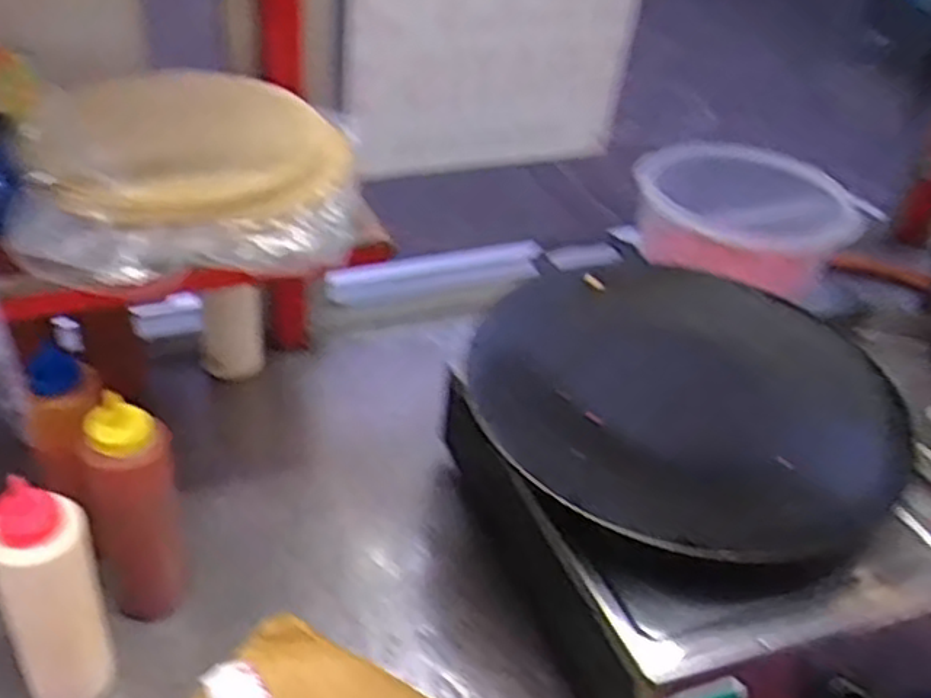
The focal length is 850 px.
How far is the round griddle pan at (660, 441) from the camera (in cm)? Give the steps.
Endpoints: (471, 416), (911, 419)
Actual span: about 34.6 cm
Span in pixels = sqrt((911 - 471)^2 + (419 - 416)^2) = 440 px
Distance = focal length * actual span / span in pixels = 850 * 34.6 / 440 = 66.8 cm
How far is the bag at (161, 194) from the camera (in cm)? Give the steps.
Endpoints: (5, 225), (361, 196)
Actual span: about 26.1 cm
Span in pixels = sqrt((361 - 5)^2 + (225 - 196)^2) = 357 px
Distance = focal length * actual span / span in pixels = 850 * 26.1 / 357 = 62.1 cm
